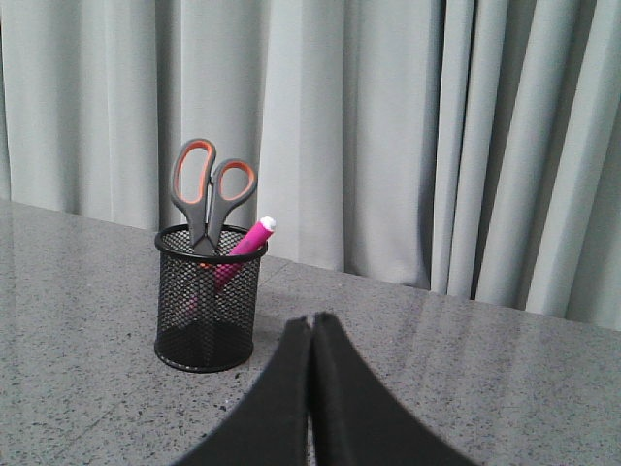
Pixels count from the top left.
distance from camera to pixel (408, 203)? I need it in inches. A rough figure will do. 24 in
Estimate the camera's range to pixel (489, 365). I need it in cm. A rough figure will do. 44 cm
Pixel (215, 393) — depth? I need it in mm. 349 mm
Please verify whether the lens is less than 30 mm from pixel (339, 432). No
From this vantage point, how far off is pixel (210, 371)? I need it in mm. 374 mm
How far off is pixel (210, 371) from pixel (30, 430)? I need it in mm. 123 mm
